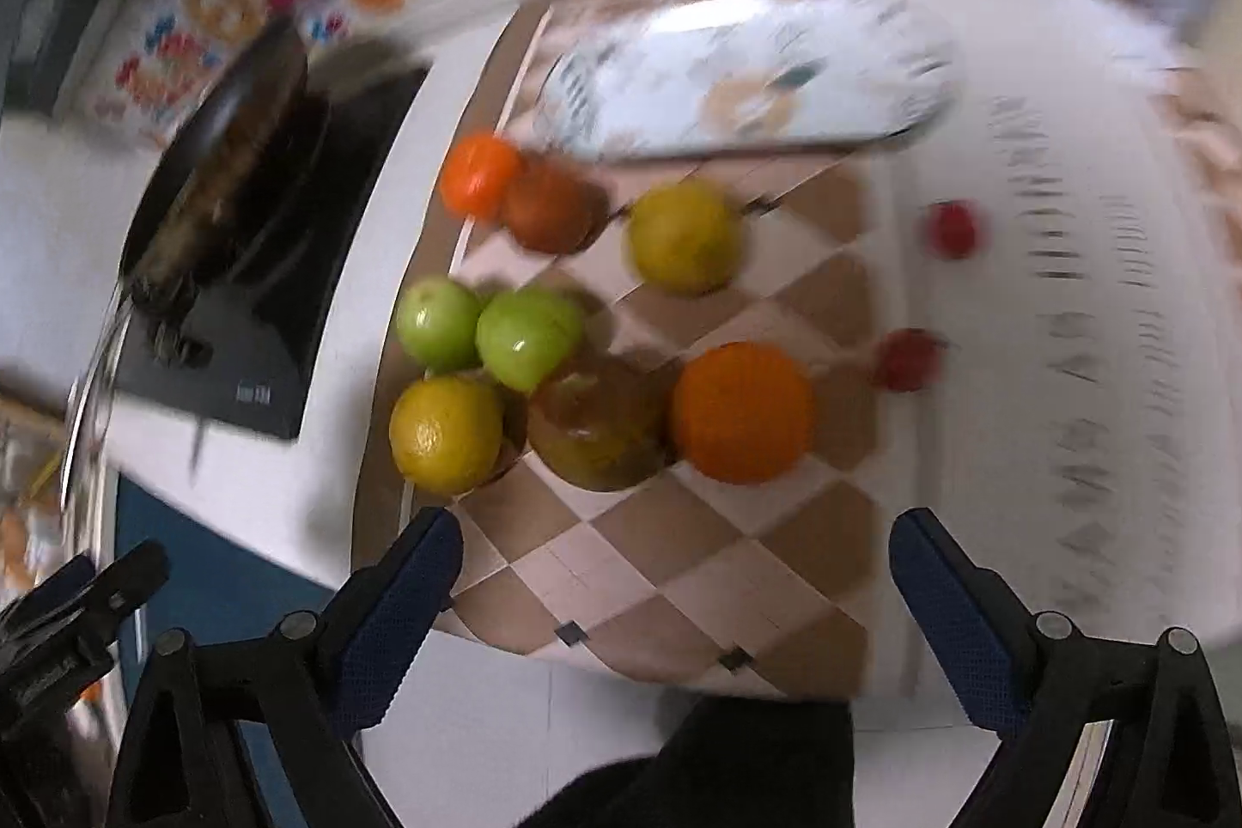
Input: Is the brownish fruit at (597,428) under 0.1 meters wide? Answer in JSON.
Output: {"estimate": true}
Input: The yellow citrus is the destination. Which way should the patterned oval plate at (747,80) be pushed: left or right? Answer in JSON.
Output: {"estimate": "left"}
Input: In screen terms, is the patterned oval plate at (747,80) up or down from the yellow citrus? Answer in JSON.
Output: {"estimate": "up"}
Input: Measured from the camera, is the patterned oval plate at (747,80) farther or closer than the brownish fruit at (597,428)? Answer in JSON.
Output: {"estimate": "farther"}
